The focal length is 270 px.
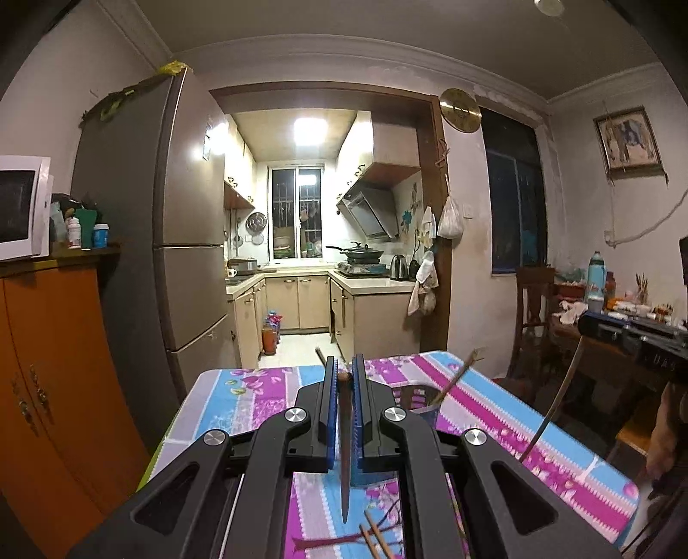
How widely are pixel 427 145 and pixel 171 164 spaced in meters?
1.579

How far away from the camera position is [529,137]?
1.670 metres

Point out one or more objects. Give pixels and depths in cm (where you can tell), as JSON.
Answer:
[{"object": "wooden chair", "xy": [531, 310], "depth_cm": 170.7}, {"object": "dark chopstick", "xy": [345, 473]}, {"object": "tall fridge", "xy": [171, 240], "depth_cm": 74.5}, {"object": "flowered tablecloth", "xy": [494, 413], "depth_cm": 46.8}, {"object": "orange cabinet", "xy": [47, 366]}, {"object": "blue utensil basket", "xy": [417, 397], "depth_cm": 37.8}]

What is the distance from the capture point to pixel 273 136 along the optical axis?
252.9 centimetres

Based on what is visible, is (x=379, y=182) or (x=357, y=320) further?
(x=379, y=182)

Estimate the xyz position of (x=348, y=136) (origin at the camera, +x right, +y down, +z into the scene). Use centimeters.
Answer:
(6.4, -162.2, 241.5)

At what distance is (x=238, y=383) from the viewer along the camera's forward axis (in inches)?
24.93

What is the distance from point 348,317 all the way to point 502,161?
177.8 cm

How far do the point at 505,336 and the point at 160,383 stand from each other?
7.146 ft

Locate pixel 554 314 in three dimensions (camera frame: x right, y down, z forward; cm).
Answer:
(110.9, 11.4, 106.3)

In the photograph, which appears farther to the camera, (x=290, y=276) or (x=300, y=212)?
(x=300, y=212)

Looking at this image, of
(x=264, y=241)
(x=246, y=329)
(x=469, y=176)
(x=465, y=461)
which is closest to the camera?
(x=465, y=461)

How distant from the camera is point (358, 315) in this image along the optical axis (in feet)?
5.977

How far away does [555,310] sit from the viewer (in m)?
1.628

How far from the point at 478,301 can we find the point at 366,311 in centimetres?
79.3

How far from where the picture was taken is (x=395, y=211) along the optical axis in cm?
239.6

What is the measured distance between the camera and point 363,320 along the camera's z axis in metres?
1.834

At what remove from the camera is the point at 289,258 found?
370.0 cm
